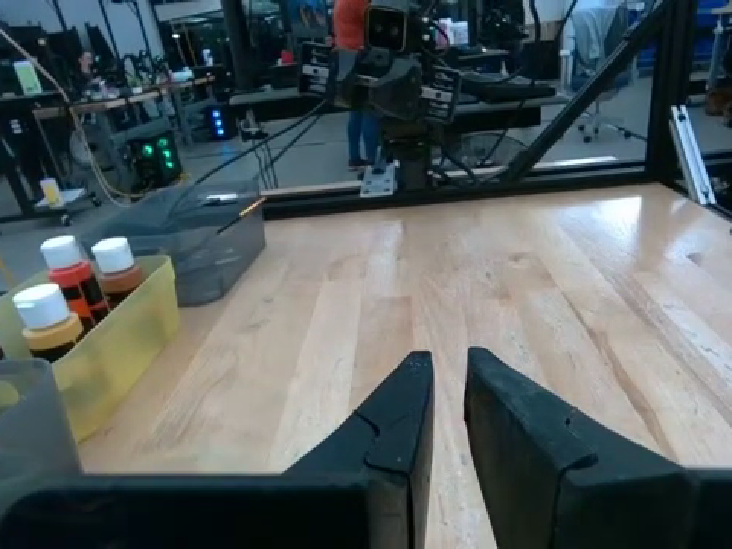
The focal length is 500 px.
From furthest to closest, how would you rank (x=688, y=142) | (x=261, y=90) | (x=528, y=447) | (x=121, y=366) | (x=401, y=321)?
1. (x=261, y=90)
2. (x=688, y=142)
3. (x=401, y=321)
4. (x=121, y=366)
5. (x=528, y=447)

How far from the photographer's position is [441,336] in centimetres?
40.7

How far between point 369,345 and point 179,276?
220 mm

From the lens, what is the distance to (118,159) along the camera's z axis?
4182mm

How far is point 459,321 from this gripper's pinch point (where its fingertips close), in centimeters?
32.5

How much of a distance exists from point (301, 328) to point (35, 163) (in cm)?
427.8

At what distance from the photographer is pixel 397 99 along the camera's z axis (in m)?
0.533

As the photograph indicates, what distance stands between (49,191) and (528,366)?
429.9 centimetres

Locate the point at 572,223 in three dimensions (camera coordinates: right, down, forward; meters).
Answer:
(0.255, -0.063, 0.592)

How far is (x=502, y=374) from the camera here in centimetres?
8.9

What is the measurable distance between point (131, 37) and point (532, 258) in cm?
455.0

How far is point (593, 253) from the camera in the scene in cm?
50.9

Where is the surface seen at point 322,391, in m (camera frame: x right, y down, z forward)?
(-0.031, 0.085, 0.363)

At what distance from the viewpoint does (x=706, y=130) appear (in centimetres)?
350.3

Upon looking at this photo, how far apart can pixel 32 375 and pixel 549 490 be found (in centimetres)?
32.8

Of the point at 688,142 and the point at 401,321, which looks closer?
the point at 401,321

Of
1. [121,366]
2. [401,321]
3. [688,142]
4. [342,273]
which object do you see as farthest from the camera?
[688,142]

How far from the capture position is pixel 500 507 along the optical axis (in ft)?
0.261

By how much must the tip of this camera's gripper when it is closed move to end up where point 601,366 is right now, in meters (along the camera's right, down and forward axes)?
(0.152, 0.046, 0.234)

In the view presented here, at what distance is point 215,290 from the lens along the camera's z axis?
1.714 ft

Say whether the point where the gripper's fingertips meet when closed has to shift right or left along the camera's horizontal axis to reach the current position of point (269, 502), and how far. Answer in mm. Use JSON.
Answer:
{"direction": "left", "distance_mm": 25}

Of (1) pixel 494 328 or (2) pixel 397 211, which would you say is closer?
(1) pixel 494 328

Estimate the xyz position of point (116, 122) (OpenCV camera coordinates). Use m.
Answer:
(-2.164, -1.321, 4.444)

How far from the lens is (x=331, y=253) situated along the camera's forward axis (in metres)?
0.598

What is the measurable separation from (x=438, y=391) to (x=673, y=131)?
0.551 metres

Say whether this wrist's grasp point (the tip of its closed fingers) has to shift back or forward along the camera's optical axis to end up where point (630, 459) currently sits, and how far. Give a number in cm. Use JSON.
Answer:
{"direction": "back", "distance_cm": 5.1}

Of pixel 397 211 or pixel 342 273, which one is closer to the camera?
pixel 342 273
